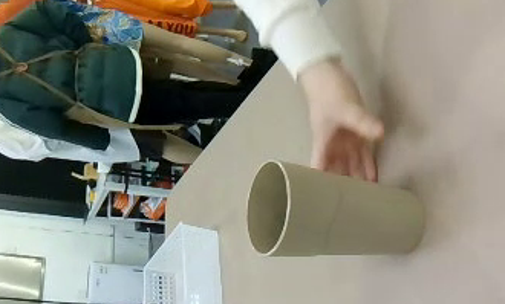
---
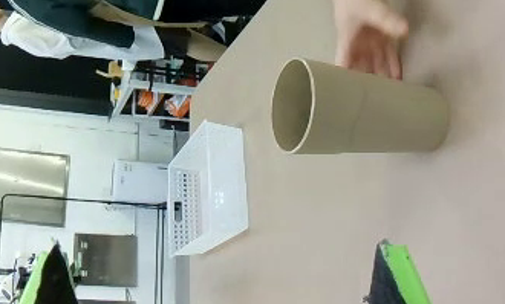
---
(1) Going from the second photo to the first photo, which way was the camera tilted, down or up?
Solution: up
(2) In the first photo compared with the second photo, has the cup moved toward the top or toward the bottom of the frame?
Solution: toward the bottom
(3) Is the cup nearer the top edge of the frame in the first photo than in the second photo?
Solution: no
